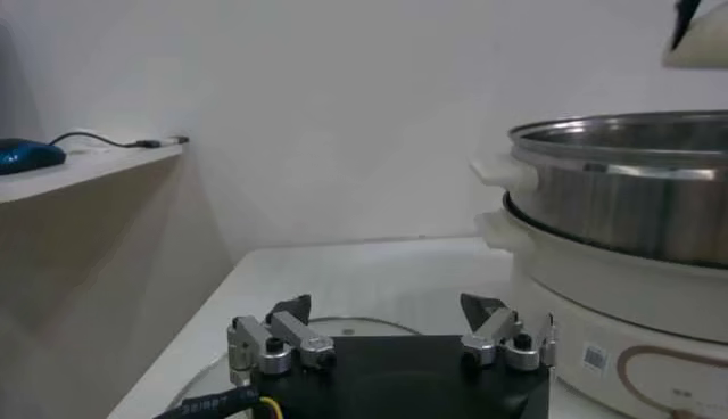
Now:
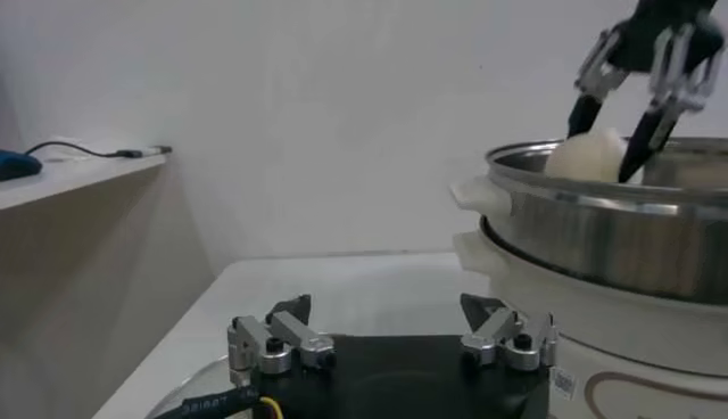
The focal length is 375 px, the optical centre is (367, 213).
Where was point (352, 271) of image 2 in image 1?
[369, 257]
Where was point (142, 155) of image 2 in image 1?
[160, 145]
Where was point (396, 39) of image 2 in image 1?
[410, 22]
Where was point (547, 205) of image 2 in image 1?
[575, 176]
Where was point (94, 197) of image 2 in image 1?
[114, 189]
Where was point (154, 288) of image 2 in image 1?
[173, 278]
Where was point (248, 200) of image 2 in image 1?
[264, 189]
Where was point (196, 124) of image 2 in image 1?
[212, 114]
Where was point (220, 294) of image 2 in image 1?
[239, 281]
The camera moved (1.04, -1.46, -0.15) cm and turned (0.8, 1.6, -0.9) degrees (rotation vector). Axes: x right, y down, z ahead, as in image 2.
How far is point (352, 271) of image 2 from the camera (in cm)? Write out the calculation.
Same point in image 1: (369, 257)
Lens distortion: small
With the camera's turn undone = (369, 257) rotated by (-0.8, -1.6, 0.9) degrees = (358, 262)
Disparity in y = 262 - 271 = -9 px, too small to triangulate
Depth by eye ~ 62.9 cm
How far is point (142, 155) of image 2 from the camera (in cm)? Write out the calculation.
Same point in image 1: (160, 145)
Lens distortion: small
With the camera's turn undone = (160, 145) rotated by (-0.8, -1.6, 0.9) degrees = (148, 146)
Disparity in y = 146 - 155 = -9 px, too small to triangulate
Depth by eye ~ 60.7 cm
